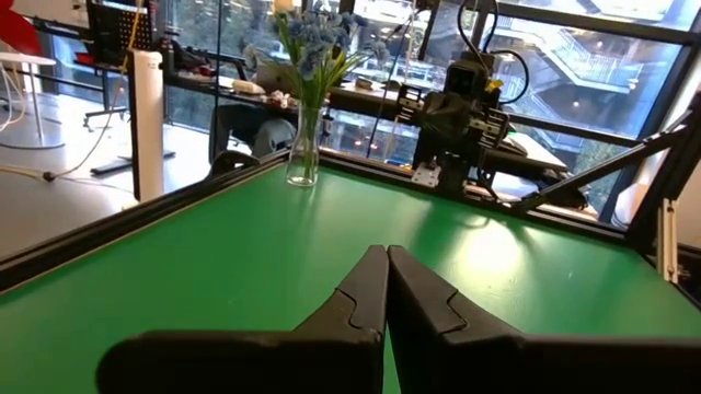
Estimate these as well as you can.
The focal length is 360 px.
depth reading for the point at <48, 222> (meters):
1.88
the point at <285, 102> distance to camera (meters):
2.09
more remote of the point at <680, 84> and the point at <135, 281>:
point at <680, 84>
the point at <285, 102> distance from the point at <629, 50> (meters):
2.79
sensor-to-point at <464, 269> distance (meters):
0.48
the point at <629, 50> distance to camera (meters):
2.83
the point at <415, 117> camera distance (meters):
0.61
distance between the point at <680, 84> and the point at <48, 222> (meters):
4.32
